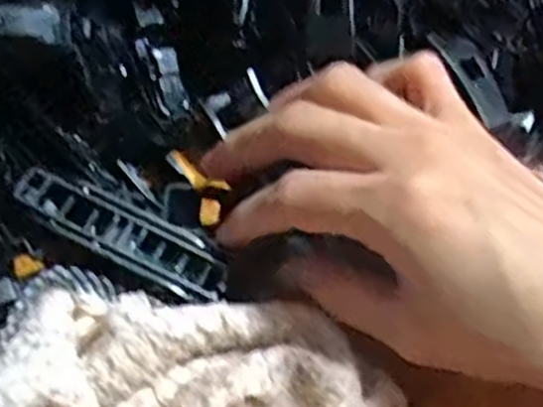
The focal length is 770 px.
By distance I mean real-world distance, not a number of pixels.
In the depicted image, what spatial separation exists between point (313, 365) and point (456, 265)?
0.059 metres

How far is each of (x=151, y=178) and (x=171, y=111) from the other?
28mm

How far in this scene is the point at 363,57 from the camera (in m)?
0.275

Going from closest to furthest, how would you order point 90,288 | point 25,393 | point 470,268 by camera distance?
1. point 470,268
2. point 25,393
3. point 90,288

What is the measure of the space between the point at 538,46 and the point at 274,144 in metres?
0.119

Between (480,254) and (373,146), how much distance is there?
4.4cm

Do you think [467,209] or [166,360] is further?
[166,360]

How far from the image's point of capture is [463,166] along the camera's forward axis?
0.216m

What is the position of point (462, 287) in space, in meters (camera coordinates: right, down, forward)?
(0.051, 0.022, 0.204)

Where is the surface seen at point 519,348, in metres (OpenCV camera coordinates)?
(0.068, 0.040, 0.208)

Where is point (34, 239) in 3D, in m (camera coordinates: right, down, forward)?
(-0.080, 0.012, 0.261)

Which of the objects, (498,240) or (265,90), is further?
(265,90)

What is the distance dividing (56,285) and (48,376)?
1.59 inches

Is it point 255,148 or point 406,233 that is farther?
point 255,148

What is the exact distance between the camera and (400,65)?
25.5cm

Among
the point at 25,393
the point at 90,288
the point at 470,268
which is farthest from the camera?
the point at 90,288

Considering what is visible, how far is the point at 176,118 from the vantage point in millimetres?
310

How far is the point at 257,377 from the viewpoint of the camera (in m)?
0.230

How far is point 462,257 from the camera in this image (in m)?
0.203

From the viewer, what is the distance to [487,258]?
20.2 cm

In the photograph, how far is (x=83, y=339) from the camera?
0.253 metres

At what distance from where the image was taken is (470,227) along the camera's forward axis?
20.3 cm
